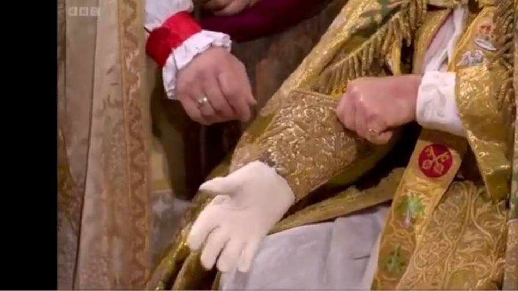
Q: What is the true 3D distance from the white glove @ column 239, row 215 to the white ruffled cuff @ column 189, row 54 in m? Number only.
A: 0.26
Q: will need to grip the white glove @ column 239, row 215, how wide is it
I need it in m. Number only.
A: 0.10
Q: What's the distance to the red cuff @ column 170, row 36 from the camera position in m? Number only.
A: 1.94
